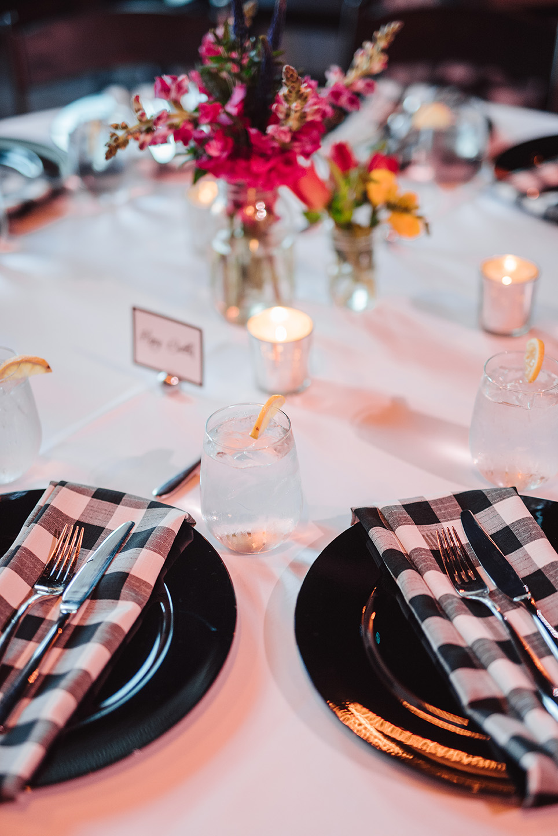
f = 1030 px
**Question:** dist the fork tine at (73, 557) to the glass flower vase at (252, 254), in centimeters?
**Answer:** 41.2 cm.

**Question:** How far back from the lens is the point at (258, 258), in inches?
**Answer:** 42.3 in.

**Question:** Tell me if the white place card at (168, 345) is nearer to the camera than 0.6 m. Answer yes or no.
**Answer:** No.

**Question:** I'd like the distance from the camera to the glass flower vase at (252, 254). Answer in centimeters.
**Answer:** 107.0 cm.

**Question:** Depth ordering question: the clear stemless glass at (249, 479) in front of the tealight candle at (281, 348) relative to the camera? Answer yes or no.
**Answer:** Yes.

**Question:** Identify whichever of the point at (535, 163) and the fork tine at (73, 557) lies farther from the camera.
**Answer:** The point at (535, 163).

